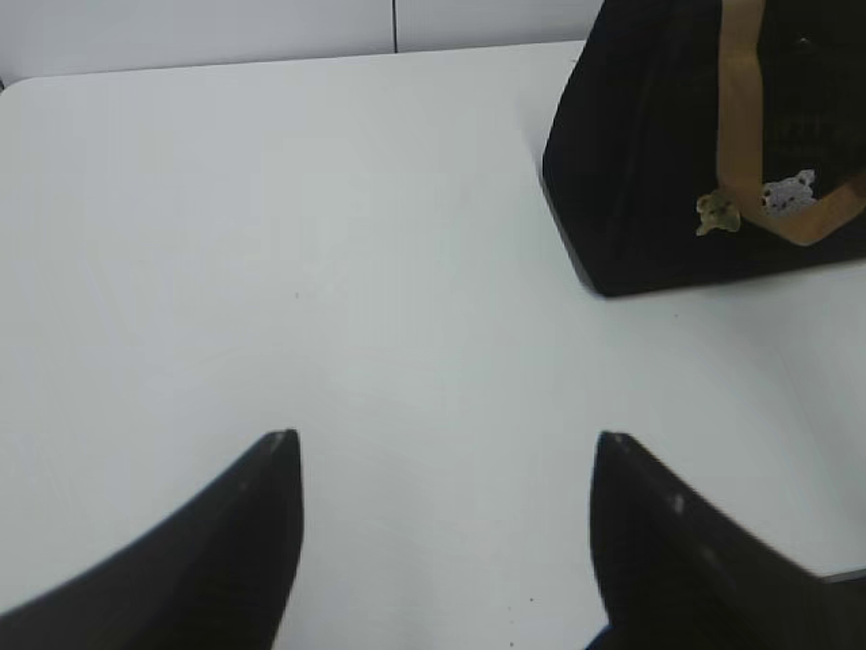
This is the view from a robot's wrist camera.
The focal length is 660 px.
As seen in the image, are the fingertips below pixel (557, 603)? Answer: no
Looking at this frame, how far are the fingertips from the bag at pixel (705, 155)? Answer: 37.9 cm
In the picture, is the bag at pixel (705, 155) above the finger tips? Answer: yes
